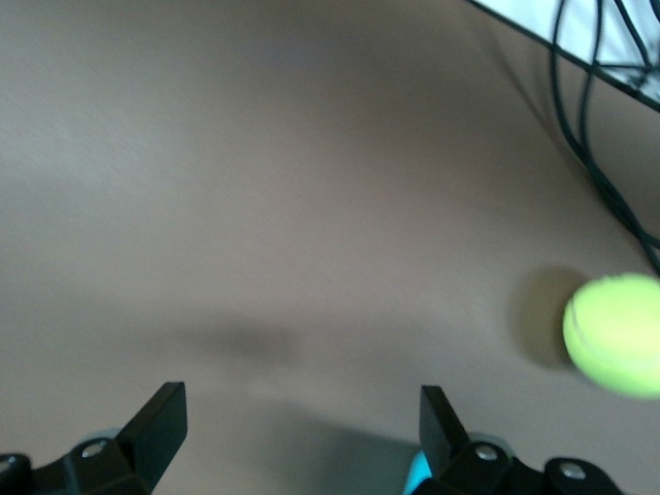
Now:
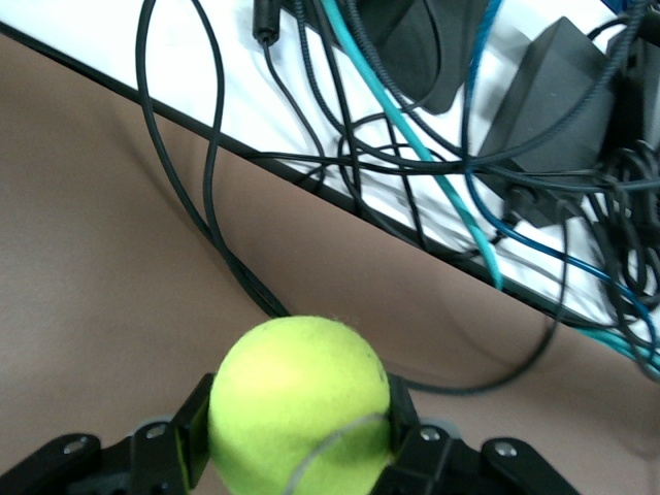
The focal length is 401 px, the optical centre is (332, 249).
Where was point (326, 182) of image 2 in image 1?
[646, 92]
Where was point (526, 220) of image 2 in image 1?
out of view
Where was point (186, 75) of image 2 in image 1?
out of view
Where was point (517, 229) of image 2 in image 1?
out of view
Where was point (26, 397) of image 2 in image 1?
[465, 262]
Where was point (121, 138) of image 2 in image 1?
[500, 62]
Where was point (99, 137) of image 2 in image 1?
[486, 62]
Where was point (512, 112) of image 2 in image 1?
out of view
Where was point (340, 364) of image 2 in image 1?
out of view
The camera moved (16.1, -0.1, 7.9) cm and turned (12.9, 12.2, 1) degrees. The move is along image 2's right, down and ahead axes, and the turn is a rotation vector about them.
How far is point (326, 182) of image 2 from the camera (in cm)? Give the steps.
In image 1: (646, 92)
Lens distortion: small
With the camera's turn undone = (646, 92) rotated by (-12.9, -12.2, -1) degrees = (512, 198)
Parallax in x = 512 - 326 = 186 px
Pixels from centre = 512 - 332 = 180 px
Depth = (focal length · move right - pixels from centre · move ahead) / parallax = (401 · 16.1 - 180 · 7.9) / 186 = (6456.1 - 1422) / 186 = 5034.1 / 186 = 27.1 cm
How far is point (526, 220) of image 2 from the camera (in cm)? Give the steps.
In image 1: out of view, so can't triangulate
Depth by eye ≈ 32.6 cm
